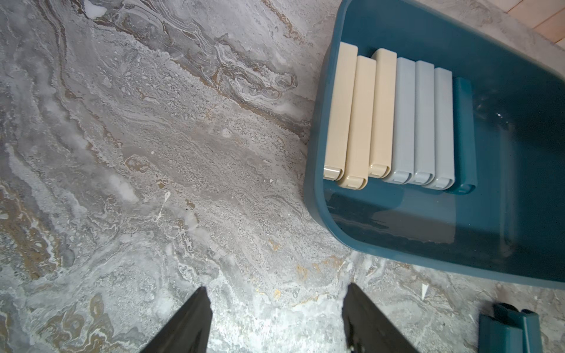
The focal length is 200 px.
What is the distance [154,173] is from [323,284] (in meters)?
0.212

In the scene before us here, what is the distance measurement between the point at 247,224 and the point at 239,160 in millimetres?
65

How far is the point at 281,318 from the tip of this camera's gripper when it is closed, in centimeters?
14.3

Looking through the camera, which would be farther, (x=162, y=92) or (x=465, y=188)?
(x=465, y=188)

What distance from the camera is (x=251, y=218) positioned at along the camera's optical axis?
0.705 ft

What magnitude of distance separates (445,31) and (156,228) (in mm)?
358

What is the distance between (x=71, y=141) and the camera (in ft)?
0.614

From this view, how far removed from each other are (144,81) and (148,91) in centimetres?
1.1

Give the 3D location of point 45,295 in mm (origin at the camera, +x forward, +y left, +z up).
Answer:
(170, 200, -93)

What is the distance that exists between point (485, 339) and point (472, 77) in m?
0.315

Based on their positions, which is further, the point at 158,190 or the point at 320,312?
the point at 320,312

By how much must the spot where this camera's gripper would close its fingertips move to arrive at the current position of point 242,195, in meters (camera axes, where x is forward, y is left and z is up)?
(0.120, 0.039, 0.034)

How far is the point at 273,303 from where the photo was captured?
0.686 ft

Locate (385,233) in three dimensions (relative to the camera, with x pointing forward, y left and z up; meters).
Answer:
(0.238, -0.129, -0.061)

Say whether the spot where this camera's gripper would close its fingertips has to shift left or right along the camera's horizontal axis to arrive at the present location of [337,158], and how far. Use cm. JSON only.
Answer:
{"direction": "right", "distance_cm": 6.0}

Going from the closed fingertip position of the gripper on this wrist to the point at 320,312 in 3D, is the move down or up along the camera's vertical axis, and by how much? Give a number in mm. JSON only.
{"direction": "down", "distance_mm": 87}

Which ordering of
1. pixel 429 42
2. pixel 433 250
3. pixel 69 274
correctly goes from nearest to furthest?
pixel 69 274
pixel 429 42
pixel 433 250

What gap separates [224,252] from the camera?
0.205 m

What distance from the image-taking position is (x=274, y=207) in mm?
222

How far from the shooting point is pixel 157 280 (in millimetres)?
189

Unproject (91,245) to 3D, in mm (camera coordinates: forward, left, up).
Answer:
(181, 171, -57)

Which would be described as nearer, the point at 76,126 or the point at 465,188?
the point at 76,126

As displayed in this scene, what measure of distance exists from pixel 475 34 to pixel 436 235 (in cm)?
21.9

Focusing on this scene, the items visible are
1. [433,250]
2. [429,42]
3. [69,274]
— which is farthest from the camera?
[433,250]

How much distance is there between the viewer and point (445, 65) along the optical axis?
24.6 centimetres

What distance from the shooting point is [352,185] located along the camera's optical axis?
214 millimetres

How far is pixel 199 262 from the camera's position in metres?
0.199
